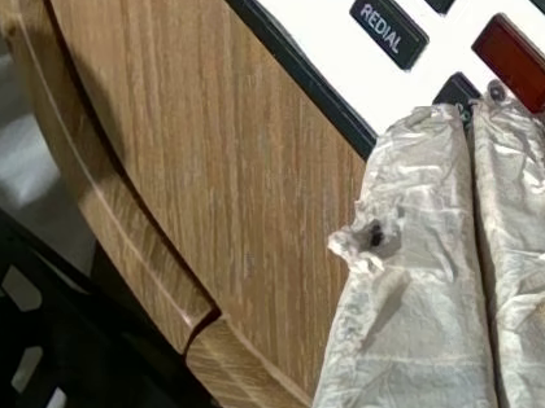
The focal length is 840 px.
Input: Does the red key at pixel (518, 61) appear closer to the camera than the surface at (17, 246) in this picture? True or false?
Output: true
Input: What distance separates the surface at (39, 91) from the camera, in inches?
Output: 10.4 inches
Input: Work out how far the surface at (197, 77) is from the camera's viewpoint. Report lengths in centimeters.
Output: 22.3 centimeters
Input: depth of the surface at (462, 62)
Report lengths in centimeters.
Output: 13.1 centimeters
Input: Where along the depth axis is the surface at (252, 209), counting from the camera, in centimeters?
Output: 22.0 centimeters
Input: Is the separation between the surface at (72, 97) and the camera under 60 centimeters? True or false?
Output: true
